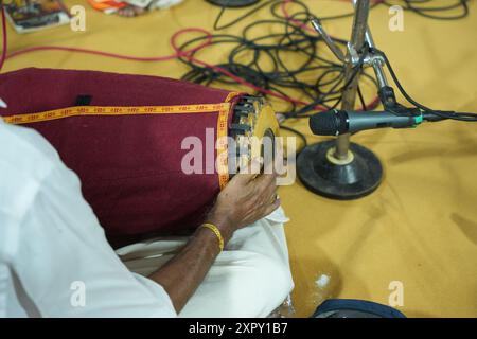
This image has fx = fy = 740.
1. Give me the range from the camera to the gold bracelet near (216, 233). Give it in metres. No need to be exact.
1.21 metres.
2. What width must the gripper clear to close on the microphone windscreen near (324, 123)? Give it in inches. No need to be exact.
2 inches.
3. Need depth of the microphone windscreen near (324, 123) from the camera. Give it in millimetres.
1292 millimetres.
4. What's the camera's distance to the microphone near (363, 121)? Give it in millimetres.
1281 millimetres.
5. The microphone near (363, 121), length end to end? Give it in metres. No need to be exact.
0.23 metres.
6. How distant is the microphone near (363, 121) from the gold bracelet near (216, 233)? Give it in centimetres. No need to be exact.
32 centimetres.
